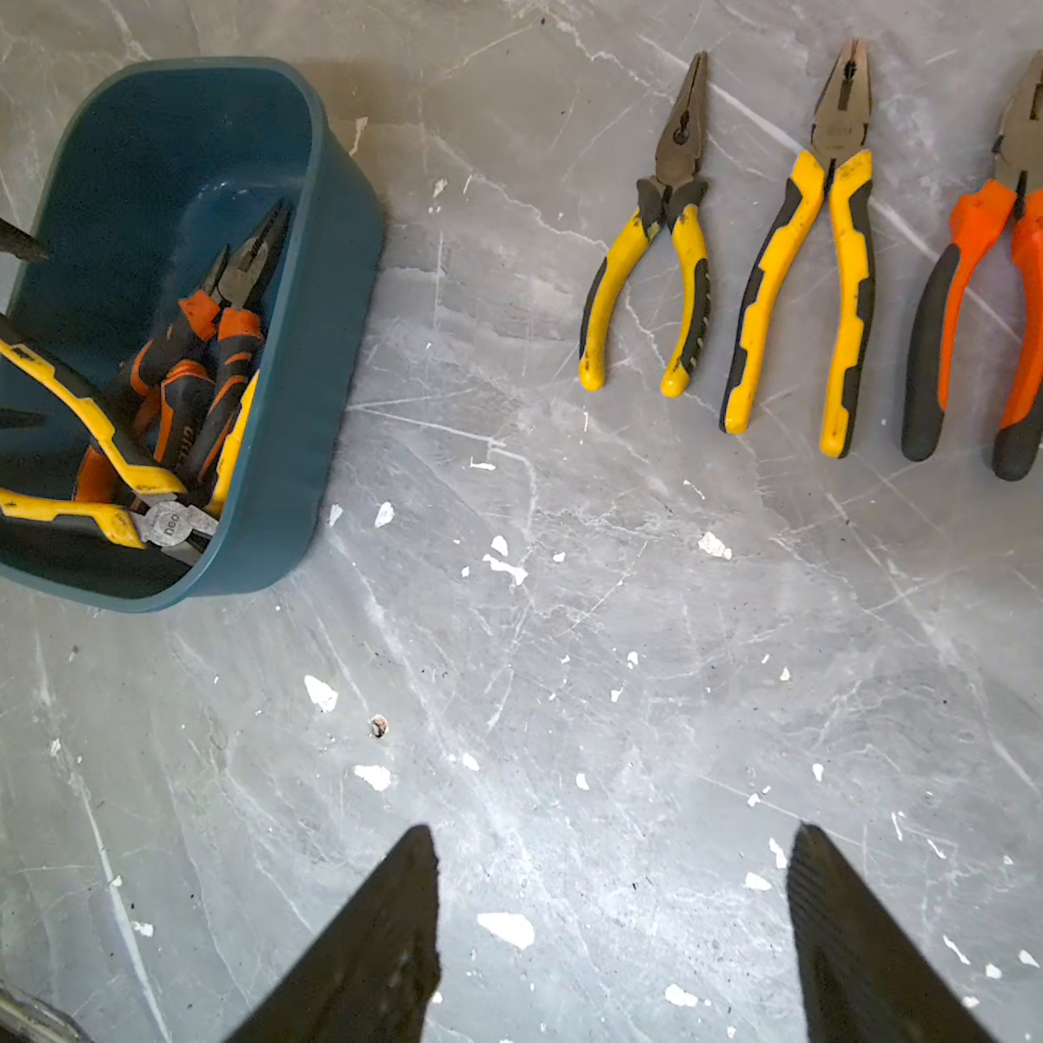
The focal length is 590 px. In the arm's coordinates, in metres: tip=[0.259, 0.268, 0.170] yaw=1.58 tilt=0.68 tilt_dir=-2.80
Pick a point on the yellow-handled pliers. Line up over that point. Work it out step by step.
Yellow-handled pliers: pixel (667, 193)
Spot straight below the gripper: (699, 721)
Error right in the image ≈ -0.010 m
Error up in the image ≈ 0.225 m
Image right, in the arm's axes = (cos(yaw), sin(yaw)) = (cos(1.58), sin(1.58)) = (-0.009, 1.000)
Image up, in the arm's axes = (-sin(yaw), cos(yaw)) = (-1.000, -0.009)
Move = error right × image right + error up × image up = -0.010 × (-0.009, 1.000) + 0.225 × (-1.000, -0.009) = (-0.225, -0.012) m
Target = tip + move = (0.259, 0.268) + (-0.225, -0.012) = (0.034, 0.256) m
Length of the move = √((-0.225)² + (-0.012)²) = 0.225 m
Lined up before moving (within 0.02 m)? 0.225 ≥ 0.02, so no
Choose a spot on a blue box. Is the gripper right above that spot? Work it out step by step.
Blue box: pixel (197, 139)
Spot straight below the gripper: (699, 721)
Error right in the image ≈ -0.266 m
Error up in the image ≈ 0.282 m
Image right, in the arm's axes = (cos(yaw), sin(yaw)) = (cos(1.58), sin(1.58)) = (-0.009, 1.000)
Image up, in the arm's axes = (-sin(yaw), cos(yaw)) = (-1.000, -0.009)
Move = error right × image right + error up × image up = -0.266 × (-0.009, 1.000) + 0.282 × (-1.000, -0.009) = (-0.280, -0.269) m
Target = tip + move = (0.259, 0.268) + (-0.280, -0.269) = (-0.021, -0.001) m
Length of the move = √((-0.280)² + (-0.269)²) = 0.388 m
Lined up (within 0.02 m)? 0.388 ≥ 0.02, so no
